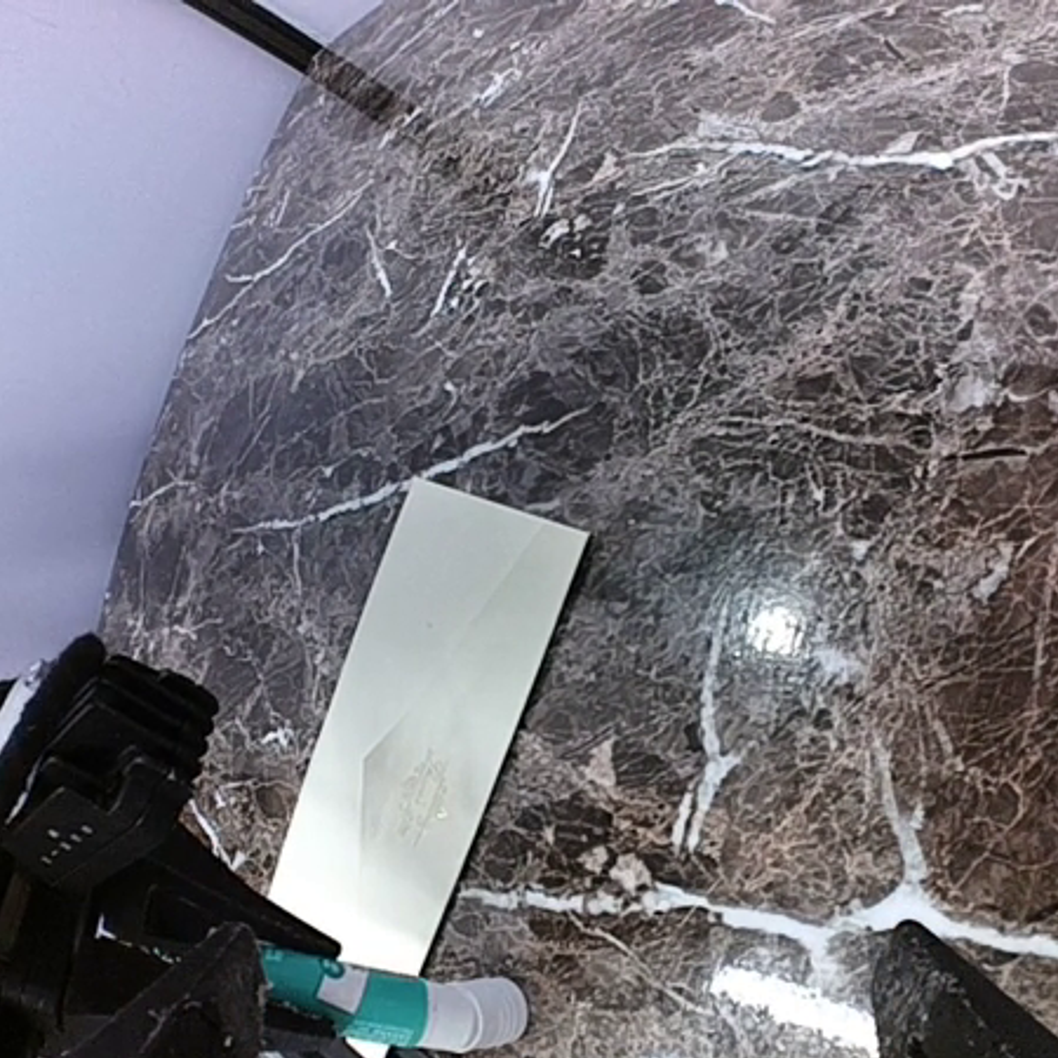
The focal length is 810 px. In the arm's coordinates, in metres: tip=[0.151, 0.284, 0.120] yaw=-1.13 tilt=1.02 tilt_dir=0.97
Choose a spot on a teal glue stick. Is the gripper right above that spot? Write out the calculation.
Teal glue stick: at (386, 1009)
Spot straight below the gripper: (866, 909)
Offset right in the image ≈ -0.123 m
Offset up in the image ≈ -0.029 m
Image right, in the arm's axes = (cos(yaw), sin(yaw)) = (cos(-1.13), sin(-1.13)) = (0.427, -0.904)
Image up, in the arm's axes = (-sin(yaw), cos(yaw)) = (0.904, 0.427)
Move = offset right * image right + offset up * image up = -0.123 * (0.427, -0.904) + (-0.029) * (0.904, 0.427) = (-0.079, 0.099) m
Goal = tip + move = (0.151, 0.284) + (-0.079, 0.099) = (0.072, 0.383) m
Distance to move = sqrt((-0.079)^2 + 0.099^2) = 0.127 m
Lined up (within 0.02 m)? 0.127 >= 0.02, so no
